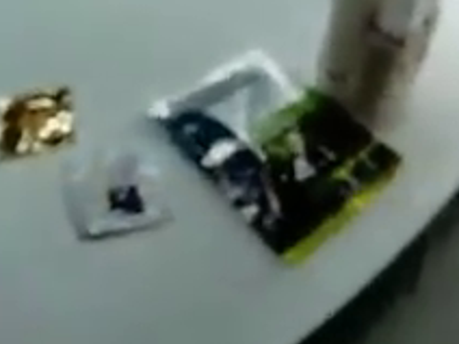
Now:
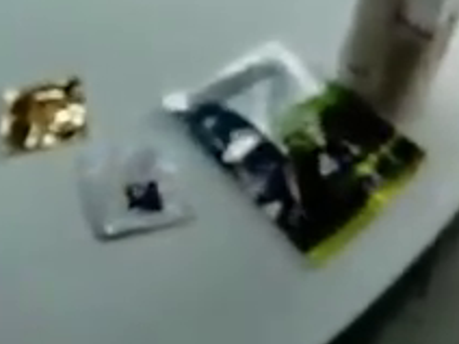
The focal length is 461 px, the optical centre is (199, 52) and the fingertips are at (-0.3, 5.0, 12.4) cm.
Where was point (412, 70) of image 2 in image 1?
[388, 75]
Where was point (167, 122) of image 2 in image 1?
[150, 128]
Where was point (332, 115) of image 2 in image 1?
[310, 121]
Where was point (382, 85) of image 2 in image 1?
[358, 91]
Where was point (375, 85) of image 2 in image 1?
[352, 91]
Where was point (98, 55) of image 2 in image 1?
[87, 64]
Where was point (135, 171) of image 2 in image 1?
[117, 176]
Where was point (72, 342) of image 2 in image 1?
[56, 337]
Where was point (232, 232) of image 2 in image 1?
[210, 234]
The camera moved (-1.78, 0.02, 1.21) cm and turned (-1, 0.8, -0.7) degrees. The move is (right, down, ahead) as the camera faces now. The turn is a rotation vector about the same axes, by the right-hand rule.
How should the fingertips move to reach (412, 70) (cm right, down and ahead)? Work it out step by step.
Same point in image 1: (388, 75)
Lens distortion: too large to triangulate
Depth: about 28.6 cm
Right of the camera: about 14.3 cm
Down from the camera: about 1.2 cm
From the fingertips = (right, down, depth) - fingertips = (14.3, 1.2, 28.6) - (-0.3, 5.0, 12.4) = (14.6, -3.8, 16.2) cm
Between the fingers? no
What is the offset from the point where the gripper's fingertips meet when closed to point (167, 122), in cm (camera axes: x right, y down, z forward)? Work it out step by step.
Same point in image 1: (150, 128)
Lens distortion: small
Without the rotation = (150, 128) rotated by (1, -0.8, 0.7) degrees = (143, 119)
Parallax in x = 143 - 167 = -24 px
Pixels from centre = 143 - 199 = -56 px
Depth = (focal length * move right - pixels from centre * move ahead) / parallax = (461 * (-1.78) - (-56) * 1.21) / (-24) = (-820.58 - (-67.76)) / (-24) = -752.82 / (-24) = 31.4 cm
Right of the camera = (x - centre x) * depth / focal length = (167 - 199) * 31.4 / 461 = -2.2 cm
Down from the camera = (y - centre y) * depth / focal length = (122 - 52) * 31.4 / 461 = 4.8 cm
From the fingertips = (right, down, depth) - fingertips = (-2.2, 4.8, 31.4) - (-0.3, 5.0, 12.4) = (-1.9, -0.2, 19.0) cm
Between the fingers? no
